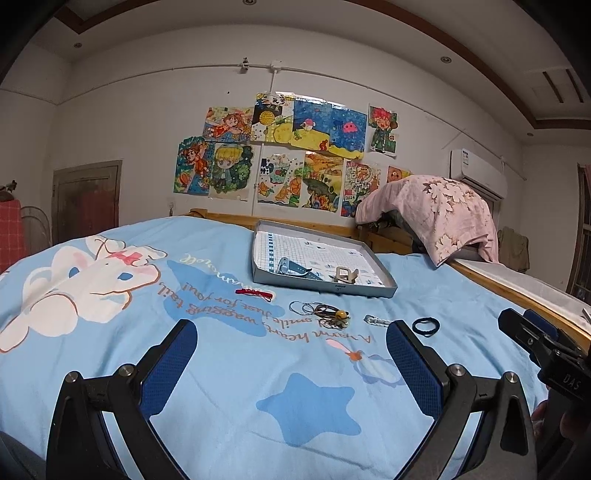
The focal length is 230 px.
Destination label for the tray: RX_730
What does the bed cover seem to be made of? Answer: Soft woven fabric
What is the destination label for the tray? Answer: The tray's destination label is RX_730.
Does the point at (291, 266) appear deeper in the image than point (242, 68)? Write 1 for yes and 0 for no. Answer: 0
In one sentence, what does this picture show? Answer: It shows a bedroom seen from behind a gripper, with small items and a tray on a bed and colorful pictures on the wall.
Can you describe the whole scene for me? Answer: A bed with a printed cover fills most of the view, with a shallow tray and several small items lying on it. Colorful pictures hang on the white wall behind, and a wall-mounted air conditioner is on the right. Black gripper jaws reach in from the bottom of the view.
